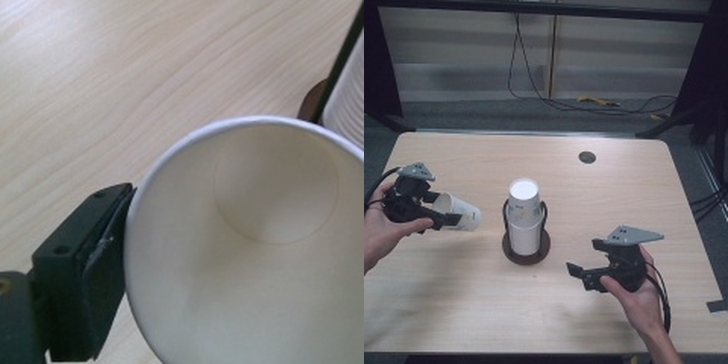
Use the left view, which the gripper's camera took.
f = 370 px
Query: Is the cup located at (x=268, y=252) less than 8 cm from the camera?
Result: No.
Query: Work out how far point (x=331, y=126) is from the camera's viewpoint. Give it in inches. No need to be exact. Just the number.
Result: 9
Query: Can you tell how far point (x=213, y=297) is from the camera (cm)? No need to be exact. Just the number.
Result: 10
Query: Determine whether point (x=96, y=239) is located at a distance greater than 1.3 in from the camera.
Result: Yes.
